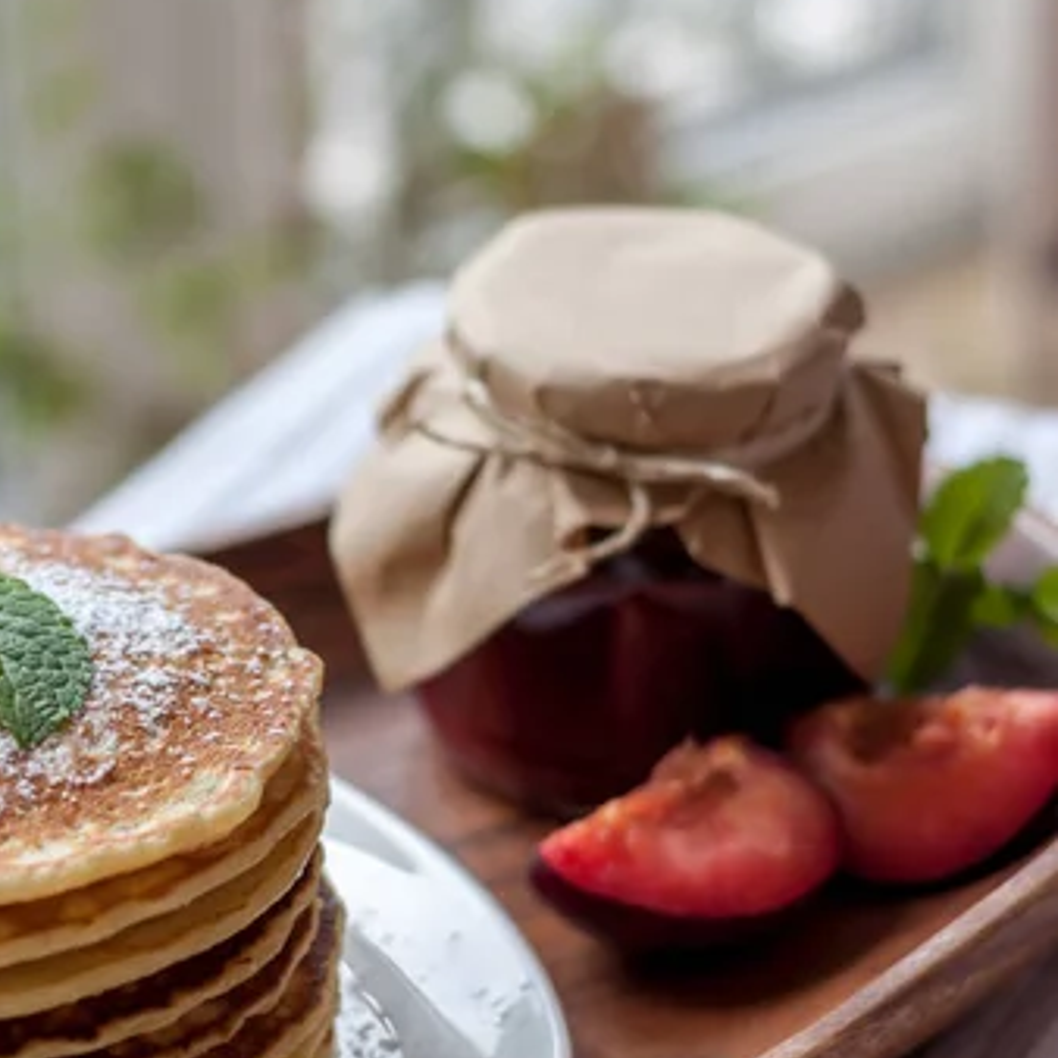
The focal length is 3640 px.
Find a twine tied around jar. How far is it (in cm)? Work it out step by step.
Location: (624, 458)
Opposite edges: (408, 424), (809, 442)
Span in pixels = √((809 − 408)² + (442 − 424)²) = 401 px
Physical span ≈ 6.5 cm
Depth = focal length × physical span ÷ span in pixels = 3640 × 6.5 ÷ 401 = 59.0 cm
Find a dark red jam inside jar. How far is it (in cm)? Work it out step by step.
Location: (624, 677)
Opposite edges: (436, 730), (812, 630)
Span in pixels = √((812 − 436)² + (730 − 630)²) = 389 px
Physical span ≈ 6.5 cm
Depth = focal length × physical span ÷ span in pixels = 3640 × 6.5 ÷ 389 = 60.8 cm
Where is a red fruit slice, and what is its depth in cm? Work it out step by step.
Location: (696, 849)
Opposite edges: (543, 890), (834, 815)
Span in pixels = √((834 − 543)² + (890 − 815)²) = 301 px
Physical span ≈ 4.7 cm
Depth = focal length × physical span ÷ span in pixels = 3640 × 4.7 ÷ 301 = 56.8 cm
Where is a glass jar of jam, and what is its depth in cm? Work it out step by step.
Location: (633, 499)
Opposite edges: (446, 743), (827, 267)
Span in pixels = √((827 − 446)² + (743 − 267)²) = 610 px
Physical span ≈ 10.1 cm
Depth = focal length × physical span ÷ span in pixels = 3640 × 10.1 ÷ 610 = 60.3 cm
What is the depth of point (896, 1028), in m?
0.525
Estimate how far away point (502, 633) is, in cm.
60.5
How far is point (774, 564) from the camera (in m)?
0.589
